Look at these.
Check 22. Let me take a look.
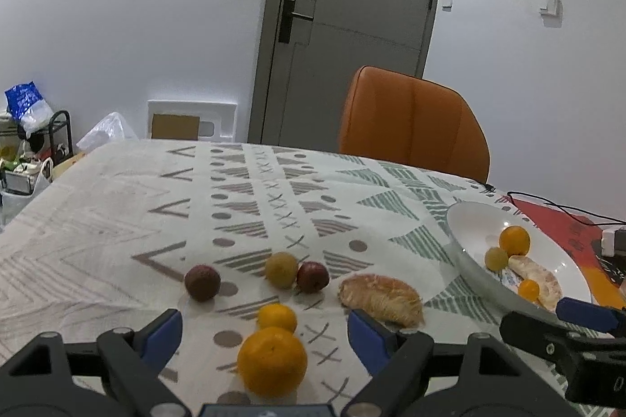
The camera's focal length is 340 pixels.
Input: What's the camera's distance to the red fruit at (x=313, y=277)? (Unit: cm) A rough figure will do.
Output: Its depth is about 25cm.
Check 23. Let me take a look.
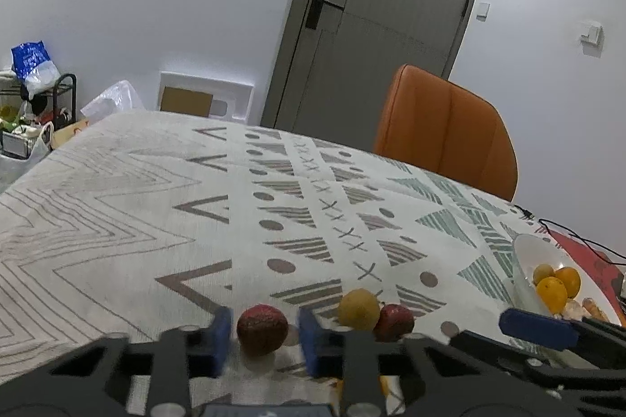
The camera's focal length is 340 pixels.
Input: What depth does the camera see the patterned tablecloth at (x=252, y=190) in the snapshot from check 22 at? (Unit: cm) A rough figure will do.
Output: Looks like 38cm.
